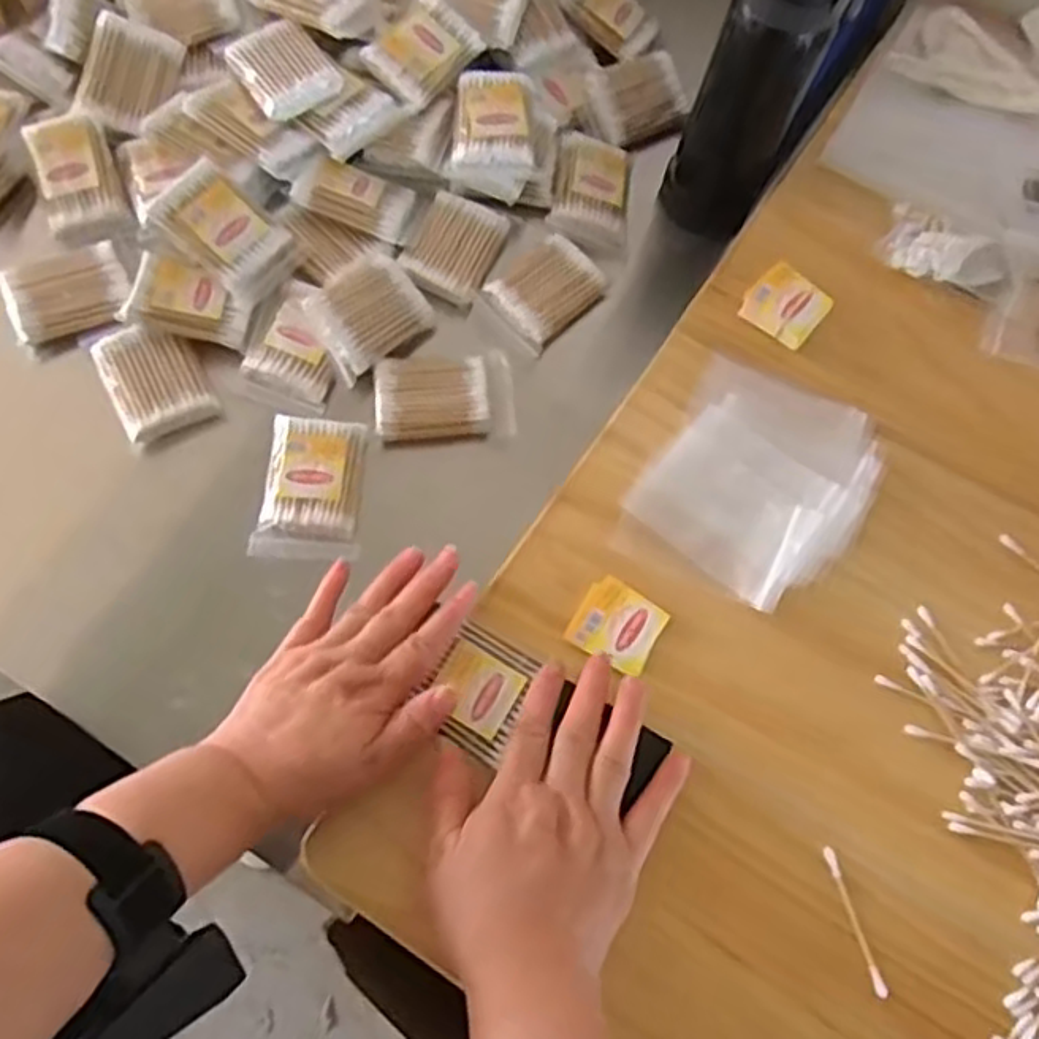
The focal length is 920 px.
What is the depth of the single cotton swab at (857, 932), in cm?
47.5
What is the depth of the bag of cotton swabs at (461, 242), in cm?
64.8
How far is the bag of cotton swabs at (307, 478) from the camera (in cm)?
58.8
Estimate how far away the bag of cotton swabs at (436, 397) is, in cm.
61.3
